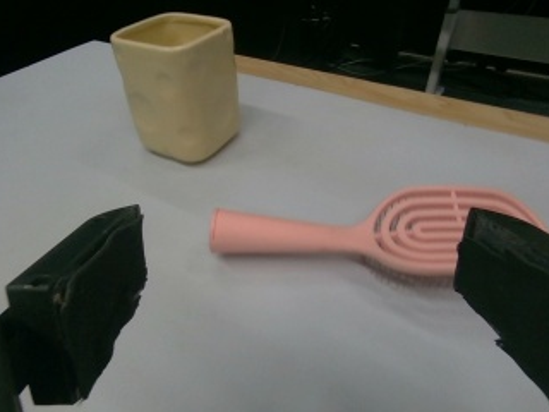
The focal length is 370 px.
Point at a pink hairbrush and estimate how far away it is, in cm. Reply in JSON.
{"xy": [407, 236], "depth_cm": 23.8}
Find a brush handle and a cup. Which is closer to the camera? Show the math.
Brush handle: pixel (246, 232), depth ≈ 24.6 cm
Cup: pixel (193, 45), depth ≈ 28.4 cm
Depths: 24.6 < 28.4
Answer: brush handle
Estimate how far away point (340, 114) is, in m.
0.414
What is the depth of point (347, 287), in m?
0.245
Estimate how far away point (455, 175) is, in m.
0.325
